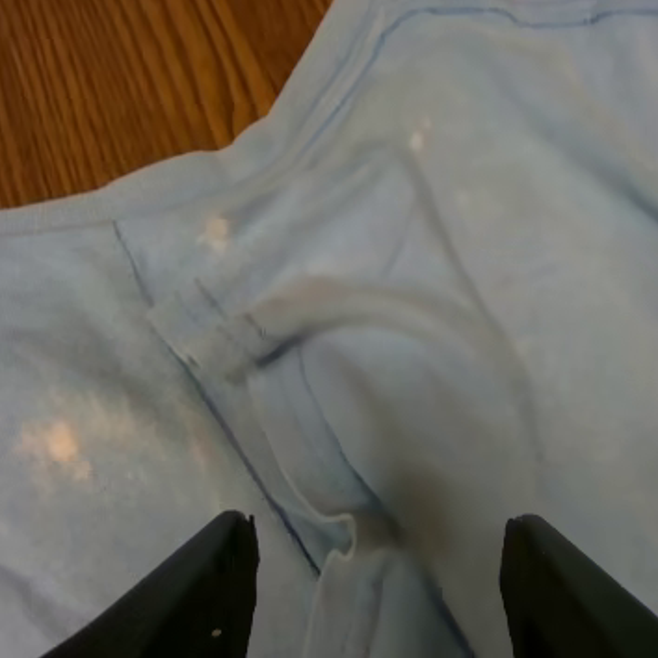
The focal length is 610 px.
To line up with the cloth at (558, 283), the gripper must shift right.
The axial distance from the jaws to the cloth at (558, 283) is 90 millimeters.
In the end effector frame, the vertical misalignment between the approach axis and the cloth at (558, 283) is 10 millimeters up.
